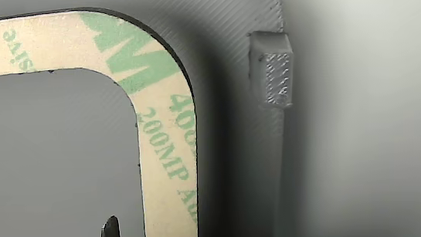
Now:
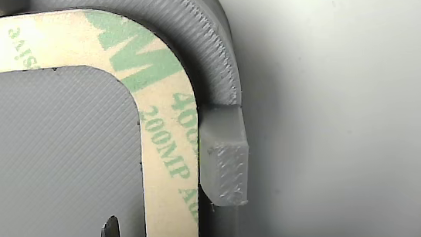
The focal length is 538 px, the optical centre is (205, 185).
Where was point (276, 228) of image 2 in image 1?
[317, 172]
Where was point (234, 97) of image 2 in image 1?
[281, 26]
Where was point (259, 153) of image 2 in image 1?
[302, 98]
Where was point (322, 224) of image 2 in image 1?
[360, 170]
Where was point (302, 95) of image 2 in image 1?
[341, 45]
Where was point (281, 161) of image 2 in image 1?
[322, 107]
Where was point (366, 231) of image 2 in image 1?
[401, 179]
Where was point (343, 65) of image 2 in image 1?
[377, 20]
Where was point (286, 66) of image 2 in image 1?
[326, 18]
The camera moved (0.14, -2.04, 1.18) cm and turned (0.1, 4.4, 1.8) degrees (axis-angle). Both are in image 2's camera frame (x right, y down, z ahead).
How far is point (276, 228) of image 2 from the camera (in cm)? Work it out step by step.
Match in image 1: (317, 172)
Lens distortion: small
Corrected for the turn = (317, 172) rotated by (-0.1, -4.4, -1.8) degrees = (274, 170)
Parallax in y = 170 - 228 = -58 px
Pixels from centre = 170 - 185 = -15 px
Depth = (focal length × move down - pixels from centre × move ahead) / parallax = (538 × (-2.04) - (-15) × 1.18) / (-58) = (-1097.52 - (-17.7)) / (-58) = -1079.82 / (-58) = 18.6 cm
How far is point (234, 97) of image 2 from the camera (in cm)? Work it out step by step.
Match in image 1: (281, 26)
Lens distortion: too large to triangulate
Depth by eye ≈ 11.3 cm
